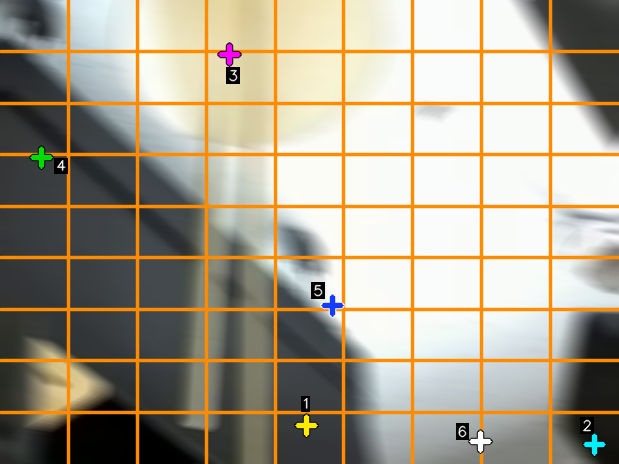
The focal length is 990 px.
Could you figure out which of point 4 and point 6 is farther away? point 6
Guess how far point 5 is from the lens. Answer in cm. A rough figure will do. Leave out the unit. 58
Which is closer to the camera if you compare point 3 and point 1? point 3
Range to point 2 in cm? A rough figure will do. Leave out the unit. 17
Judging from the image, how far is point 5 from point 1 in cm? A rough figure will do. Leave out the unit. 16
